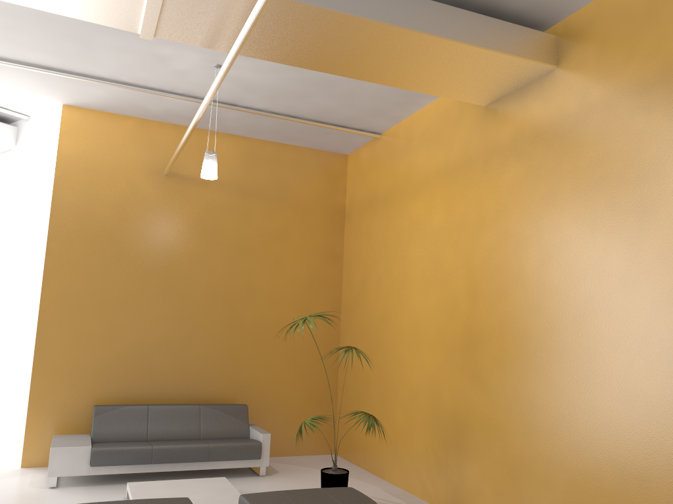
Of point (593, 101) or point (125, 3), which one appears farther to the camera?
point (593, 101)

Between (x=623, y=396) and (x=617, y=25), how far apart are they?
2789 millimetres

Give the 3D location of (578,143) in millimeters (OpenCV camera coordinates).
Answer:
(1960, -883, 4729)

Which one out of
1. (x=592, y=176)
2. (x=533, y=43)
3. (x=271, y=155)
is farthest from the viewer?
(x=271, y=155)

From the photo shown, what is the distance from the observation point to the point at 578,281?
4.58 m

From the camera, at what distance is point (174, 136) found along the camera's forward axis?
8015 millimetres

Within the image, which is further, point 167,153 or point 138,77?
point 167,153

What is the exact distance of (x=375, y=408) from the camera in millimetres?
7446

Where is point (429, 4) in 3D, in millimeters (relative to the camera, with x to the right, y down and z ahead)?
(726, -1936, 4548)

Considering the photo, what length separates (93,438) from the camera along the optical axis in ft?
22.1

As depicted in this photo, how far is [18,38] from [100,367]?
3.90m

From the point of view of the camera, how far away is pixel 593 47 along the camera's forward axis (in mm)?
4680

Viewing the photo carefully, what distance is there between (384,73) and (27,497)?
533 centimetres

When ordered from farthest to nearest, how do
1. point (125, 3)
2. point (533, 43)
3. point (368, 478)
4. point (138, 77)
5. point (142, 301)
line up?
point (142, 301) → point (368, 478) → point (138, 77) → point (533, 43) → point (125, 3)

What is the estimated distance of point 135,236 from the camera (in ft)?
25.1

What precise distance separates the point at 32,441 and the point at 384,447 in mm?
4218

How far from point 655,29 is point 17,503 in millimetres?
6795

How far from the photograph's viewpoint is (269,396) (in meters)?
8.14

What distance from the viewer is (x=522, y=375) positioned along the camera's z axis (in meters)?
5.05

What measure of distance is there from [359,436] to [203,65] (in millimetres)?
5033

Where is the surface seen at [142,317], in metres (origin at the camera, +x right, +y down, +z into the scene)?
(-2.52, 0.85, 7.59)

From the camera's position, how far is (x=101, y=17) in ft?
14.4
